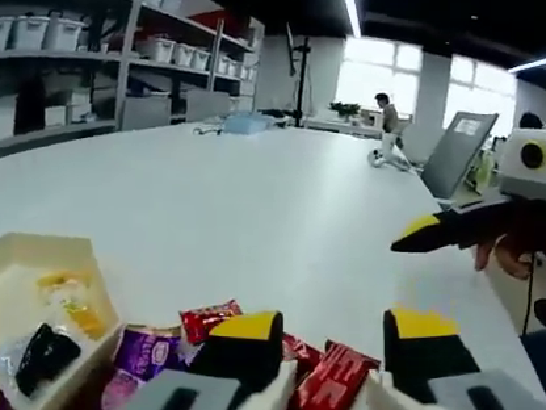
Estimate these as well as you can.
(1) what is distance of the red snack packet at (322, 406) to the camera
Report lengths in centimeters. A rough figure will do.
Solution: 11
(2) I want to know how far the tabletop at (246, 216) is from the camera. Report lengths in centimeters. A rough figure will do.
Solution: 37
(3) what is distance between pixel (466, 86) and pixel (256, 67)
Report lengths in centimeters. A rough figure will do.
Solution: 421
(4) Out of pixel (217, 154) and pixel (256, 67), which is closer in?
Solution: pixel (217, 154)
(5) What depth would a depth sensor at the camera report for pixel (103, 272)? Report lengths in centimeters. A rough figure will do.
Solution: 22
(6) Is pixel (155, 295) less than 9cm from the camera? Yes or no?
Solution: No.
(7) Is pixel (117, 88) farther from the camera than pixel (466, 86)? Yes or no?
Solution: No.
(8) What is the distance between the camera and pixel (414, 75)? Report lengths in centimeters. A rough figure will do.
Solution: 457
